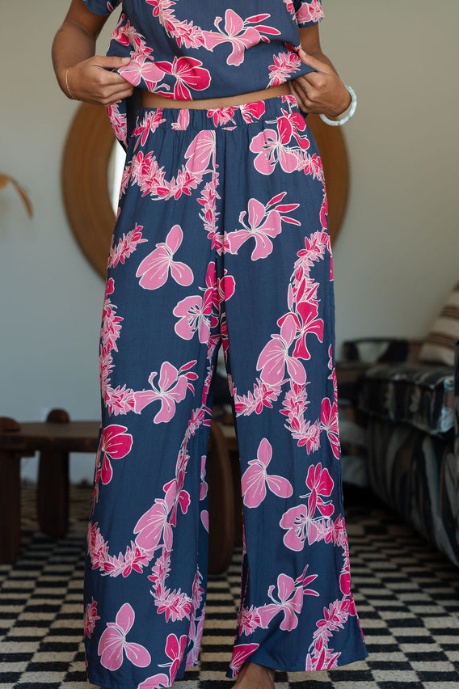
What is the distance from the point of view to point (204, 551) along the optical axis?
4.78 feet

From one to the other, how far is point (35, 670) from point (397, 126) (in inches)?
126

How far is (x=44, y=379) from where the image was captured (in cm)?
408

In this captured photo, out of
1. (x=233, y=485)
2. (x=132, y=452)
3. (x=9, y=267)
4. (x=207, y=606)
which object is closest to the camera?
(x=132, y=452)

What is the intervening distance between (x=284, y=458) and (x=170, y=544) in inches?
8.6

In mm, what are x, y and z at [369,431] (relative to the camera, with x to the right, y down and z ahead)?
(520, 322, 3248)

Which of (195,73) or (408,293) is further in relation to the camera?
(408,293)

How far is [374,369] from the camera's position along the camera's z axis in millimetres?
3140

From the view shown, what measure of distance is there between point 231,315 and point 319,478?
293 mm

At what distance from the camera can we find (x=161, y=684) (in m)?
1.31

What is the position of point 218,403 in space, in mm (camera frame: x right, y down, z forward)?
(-41, 221, 3308)

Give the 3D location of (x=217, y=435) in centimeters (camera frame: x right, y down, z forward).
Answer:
(-3, 24, 229)

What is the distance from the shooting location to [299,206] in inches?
54.1

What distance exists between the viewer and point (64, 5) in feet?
13.3

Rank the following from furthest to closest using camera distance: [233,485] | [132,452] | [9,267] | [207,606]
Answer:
[9,267] > [233,485] > [207,606] > [132,452]

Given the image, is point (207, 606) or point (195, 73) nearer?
point (195, 73)

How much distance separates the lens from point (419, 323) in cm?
409

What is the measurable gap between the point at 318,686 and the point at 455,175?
307cm

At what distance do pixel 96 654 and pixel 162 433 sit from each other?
1.13 ft

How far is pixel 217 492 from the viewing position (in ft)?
7.59

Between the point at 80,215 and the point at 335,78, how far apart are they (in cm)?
273

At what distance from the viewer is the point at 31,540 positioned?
9.02ft

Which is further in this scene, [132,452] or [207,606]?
[207,606]
